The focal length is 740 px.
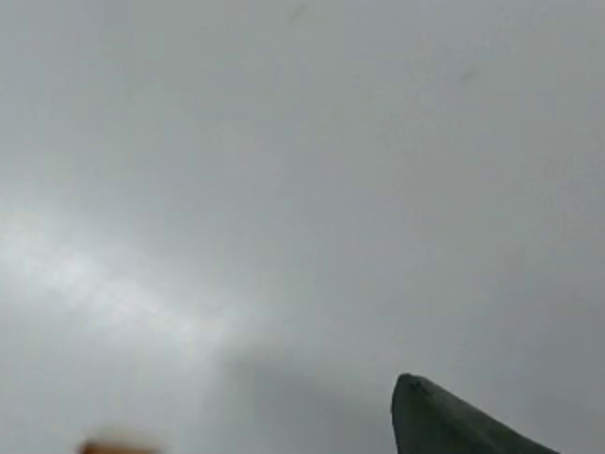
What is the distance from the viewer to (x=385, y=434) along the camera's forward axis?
329 millimetres

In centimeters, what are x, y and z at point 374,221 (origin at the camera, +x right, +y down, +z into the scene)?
(3.2, -0.2, 34.4)

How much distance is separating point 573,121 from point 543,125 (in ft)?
0.04

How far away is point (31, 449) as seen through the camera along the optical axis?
0.33 meters

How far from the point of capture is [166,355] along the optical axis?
336 mm

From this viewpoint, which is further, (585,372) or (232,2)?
(232,2)

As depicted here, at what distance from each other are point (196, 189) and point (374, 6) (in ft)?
0.39

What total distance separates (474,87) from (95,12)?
18.4 cm

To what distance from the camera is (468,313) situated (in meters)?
0.34

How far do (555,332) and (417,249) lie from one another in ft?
0.23

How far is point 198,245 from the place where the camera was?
1.128ft

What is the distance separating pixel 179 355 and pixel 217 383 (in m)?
0.02

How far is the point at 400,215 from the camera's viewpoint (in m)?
0.34

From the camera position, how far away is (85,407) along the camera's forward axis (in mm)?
333

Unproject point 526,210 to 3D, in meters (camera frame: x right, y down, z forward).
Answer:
(0.098, -0.007, 0.344)

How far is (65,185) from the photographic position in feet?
1.15

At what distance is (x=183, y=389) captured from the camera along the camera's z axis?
333 millimetres

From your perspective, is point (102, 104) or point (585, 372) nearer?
point (585, 372)

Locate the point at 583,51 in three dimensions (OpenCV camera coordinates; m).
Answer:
(0.124, -0.077, 0.355)

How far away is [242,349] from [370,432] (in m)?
0.07
